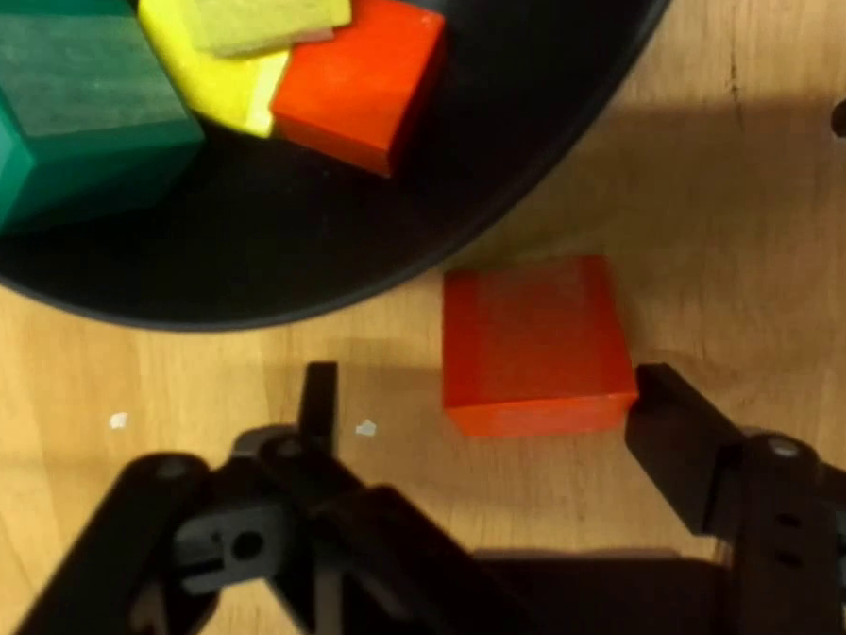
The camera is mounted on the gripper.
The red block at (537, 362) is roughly 1.5 inches across.
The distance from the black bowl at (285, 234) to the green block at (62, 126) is 1.9 inches.
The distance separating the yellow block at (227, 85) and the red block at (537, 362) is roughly 3.6 inches.
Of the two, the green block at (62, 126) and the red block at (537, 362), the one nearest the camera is the green block.
